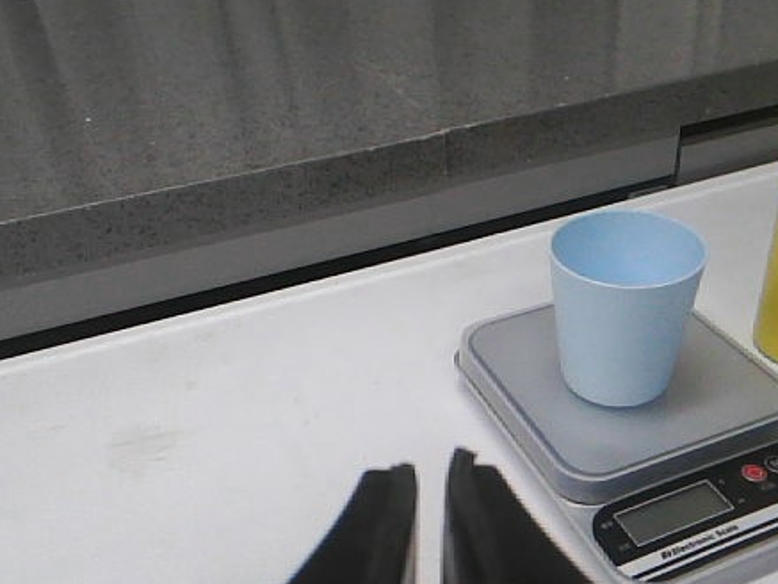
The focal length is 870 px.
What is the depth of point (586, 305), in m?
0.41
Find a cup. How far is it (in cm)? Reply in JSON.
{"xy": [625, 307], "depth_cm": 40.4}
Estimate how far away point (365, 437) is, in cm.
50.2
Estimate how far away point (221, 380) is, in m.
0.55
